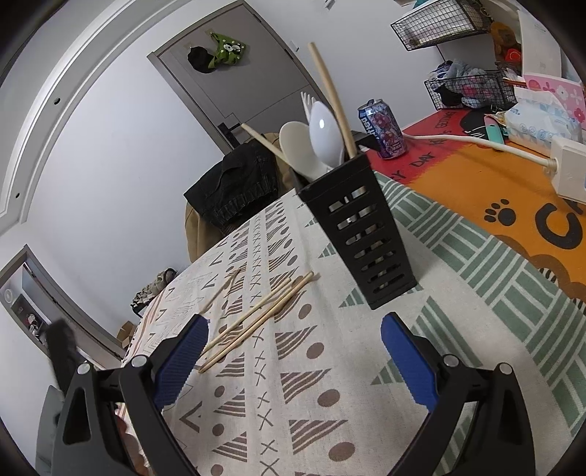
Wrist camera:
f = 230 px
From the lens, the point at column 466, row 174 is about 9.1 inches away.
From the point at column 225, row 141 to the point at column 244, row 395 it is 66.1 inches.
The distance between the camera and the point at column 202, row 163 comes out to 60.1 inches.
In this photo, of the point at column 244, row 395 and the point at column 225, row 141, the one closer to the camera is the point at column 244, row 395.
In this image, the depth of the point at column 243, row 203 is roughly 23.2 inches.
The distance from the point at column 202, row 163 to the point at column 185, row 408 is 65.9 inches.
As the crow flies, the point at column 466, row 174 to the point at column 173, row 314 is 22.6 inches.
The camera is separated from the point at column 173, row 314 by 16.1 inches.
